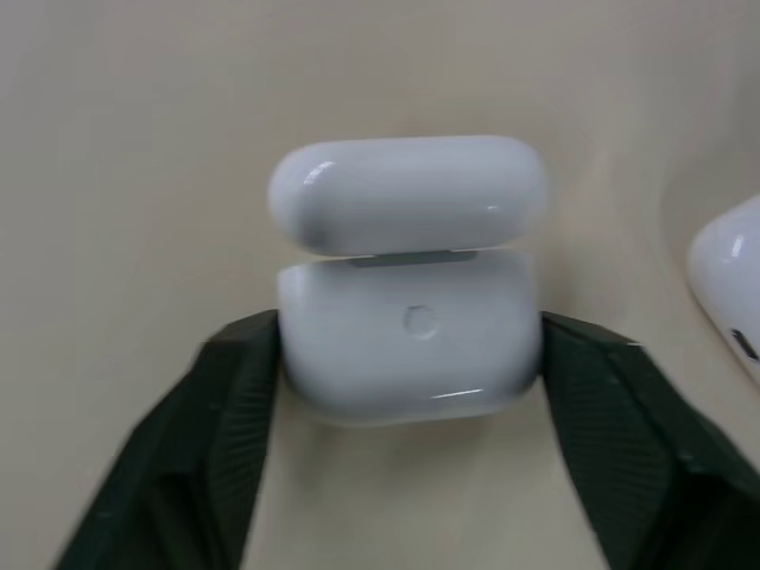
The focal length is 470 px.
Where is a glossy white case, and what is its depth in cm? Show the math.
Position in the image: (416, 337)
Edge pixels: (284, 348), (539, 327)
Apparent size = sqrt((539 - 284)**2 + (348 - 327)**2) = 256 px
Physical size ~ 4.8 cm
Depth = focal length * physical size / apparent size = 470 * 4.8 / 256 = 8.8 cm
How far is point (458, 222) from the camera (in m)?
0.08
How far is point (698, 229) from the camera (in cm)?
12.0
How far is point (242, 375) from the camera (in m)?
0.07
